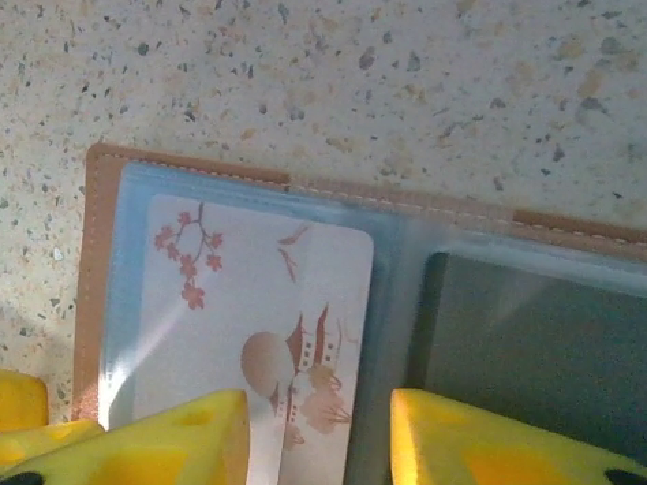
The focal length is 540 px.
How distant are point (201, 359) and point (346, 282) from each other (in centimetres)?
3.8

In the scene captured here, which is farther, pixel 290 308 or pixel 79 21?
pixel 79 21

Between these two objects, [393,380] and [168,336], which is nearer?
[393,380]

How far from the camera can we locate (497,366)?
3.35 inches

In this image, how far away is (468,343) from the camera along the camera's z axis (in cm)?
8.7

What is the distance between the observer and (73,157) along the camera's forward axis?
146 millimetres

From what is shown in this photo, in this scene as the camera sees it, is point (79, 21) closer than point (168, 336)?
No

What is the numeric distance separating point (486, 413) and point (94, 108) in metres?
0.12

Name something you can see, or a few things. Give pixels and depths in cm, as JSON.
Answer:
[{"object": "holder", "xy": [97, 269], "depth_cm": 14.1}, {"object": "white card", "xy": [240, 295], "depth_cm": 10.7}, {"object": "dark card", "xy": [582, 364], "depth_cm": 8.0}]

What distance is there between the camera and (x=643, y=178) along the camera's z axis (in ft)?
0.28

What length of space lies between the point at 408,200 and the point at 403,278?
1.7 cm

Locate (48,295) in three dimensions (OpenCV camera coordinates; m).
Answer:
(-0.079, 0.015, 0.152)

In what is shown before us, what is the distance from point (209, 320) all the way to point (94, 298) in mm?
49

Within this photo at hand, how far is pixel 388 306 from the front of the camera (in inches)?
3.66

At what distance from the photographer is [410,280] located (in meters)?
0.09

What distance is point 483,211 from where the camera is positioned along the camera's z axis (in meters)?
0.10

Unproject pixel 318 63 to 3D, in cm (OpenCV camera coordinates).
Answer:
(-0.1, -3.7, 11.0)

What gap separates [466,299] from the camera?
3.39 inches
